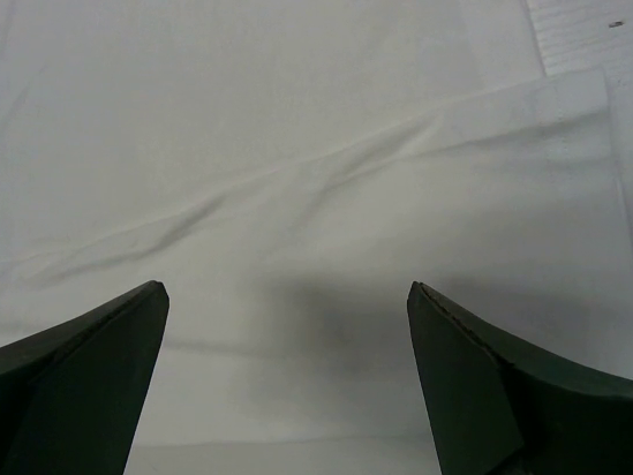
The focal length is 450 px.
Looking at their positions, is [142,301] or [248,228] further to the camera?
[248,228]

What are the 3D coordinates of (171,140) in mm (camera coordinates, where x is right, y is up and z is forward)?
(-73, 49, 225)

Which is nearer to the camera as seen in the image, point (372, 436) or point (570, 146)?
point (570, 146)

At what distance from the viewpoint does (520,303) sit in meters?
0.187

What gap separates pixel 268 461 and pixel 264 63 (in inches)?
8.00

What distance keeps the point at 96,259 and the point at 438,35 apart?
21.0 cm

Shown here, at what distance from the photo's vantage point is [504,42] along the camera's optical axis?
0.567ft

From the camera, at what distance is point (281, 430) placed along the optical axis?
235mm

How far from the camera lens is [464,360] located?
0.332 feet

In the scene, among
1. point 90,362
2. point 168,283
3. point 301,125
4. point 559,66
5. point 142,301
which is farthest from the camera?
point 168,283

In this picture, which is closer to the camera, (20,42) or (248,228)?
(248,228)

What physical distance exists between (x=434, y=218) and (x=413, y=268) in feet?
0.077

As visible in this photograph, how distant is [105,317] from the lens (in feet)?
0.347

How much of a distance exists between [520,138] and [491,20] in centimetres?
4.6

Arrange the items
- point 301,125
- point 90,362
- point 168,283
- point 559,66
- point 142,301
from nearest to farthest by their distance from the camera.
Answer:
1. point 90,362
2. point 142,301
3. point 559,66
4. point 301,125
5. point 168,283

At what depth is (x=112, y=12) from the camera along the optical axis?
22.2 centimetres

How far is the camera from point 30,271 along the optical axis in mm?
271

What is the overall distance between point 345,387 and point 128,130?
170 mm

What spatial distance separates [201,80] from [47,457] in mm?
176

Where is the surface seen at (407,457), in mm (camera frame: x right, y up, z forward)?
(44, -106, 215)

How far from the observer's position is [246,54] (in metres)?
0.205

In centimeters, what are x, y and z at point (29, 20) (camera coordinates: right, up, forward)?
(-15.4, 11.7, 23.8)

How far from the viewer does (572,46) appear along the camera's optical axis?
0.166 m
